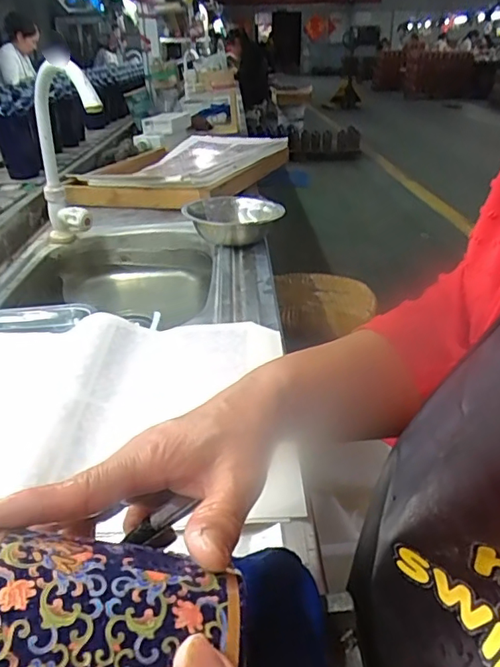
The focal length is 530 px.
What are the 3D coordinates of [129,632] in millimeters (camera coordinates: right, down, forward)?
(-41, 102, 182)

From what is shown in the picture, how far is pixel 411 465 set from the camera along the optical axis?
258 millimetres

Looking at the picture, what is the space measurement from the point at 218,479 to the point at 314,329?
0.90 metres

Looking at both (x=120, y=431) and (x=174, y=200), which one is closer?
(x=120, y=431)

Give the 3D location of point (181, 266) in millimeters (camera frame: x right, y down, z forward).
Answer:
(-125, -123, 974)

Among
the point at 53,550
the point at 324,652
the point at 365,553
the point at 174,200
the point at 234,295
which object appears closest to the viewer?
the point at 53,550

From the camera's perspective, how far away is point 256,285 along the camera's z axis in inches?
28.24

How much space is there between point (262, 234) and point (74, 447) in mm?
487

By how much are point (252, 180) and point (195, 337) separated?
723 millimetres

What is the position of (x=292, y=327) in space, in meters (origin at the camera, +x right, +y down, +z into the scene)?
(0.088, -0.013, 1.111)

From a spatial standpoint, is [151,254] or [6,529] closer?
[6,529]

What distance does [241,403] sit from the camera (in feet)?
0.93

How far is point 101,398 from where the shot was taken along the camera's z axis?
483mm

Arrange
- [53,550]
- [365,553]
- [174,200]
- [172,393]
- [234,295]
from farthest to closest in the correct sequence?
1. [174,200]
2. [234,295]
3. [172,393]
4. [365,553]
5. [53,550]

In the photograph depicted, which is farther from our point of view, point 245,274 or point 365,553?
point 245,274

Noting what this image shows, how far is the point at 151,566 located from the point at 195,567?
0.059ft

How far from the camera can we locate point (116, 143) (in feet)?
5.78

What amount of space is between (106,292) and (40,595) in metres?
0.74

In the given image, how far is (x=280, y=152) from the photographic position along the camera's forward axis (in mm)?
1345

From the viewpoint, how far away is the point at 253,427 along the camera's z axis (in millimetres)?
270

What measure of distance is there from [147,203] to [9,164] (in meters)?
0.63

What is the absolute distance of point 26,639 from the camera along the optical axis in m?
0.17

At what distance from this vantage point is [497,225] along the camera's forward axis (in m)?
0.33
